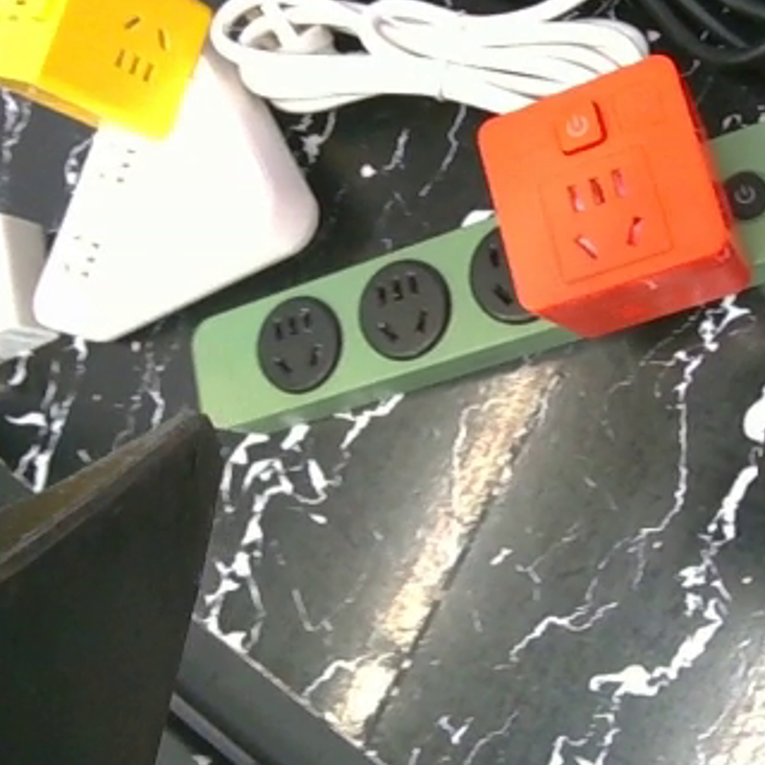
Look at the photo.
- Would the fingertips stop short of the green strip at pixel (374, 331) with the gripper advancing 4 inches? Return JSON.
- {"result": true}
- Which side is the green strip at pixel (374, 331) on compared to the red cube socket at pixel (608, 197) in the image, right or left? Return JSON.
- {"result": "left"}
- Does a forward move of 1.7 inches leave the gripper's fingertips short of the red cube socket at pixel (608, 197)? Return JSON.
- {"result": true}
- Vertical direction only, in the image: which way is the green strip at pixel (374, 331) from the red cube socket at pixel (608, 197), up or down? Return JSON.
- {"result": "down"}
